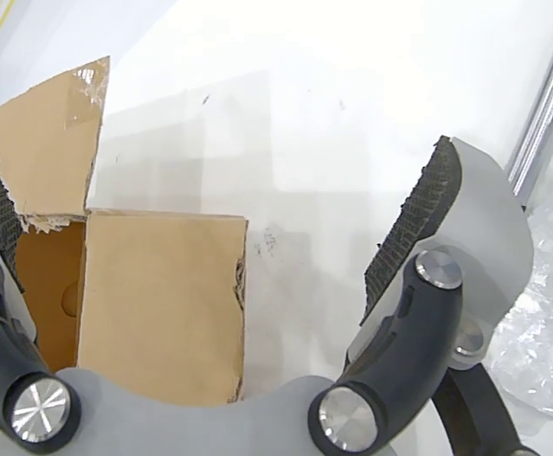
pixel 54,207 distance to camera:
11 in
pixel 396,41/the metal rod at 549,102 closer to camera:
the metal rod at 549,102
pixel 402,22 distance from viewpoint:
12 in
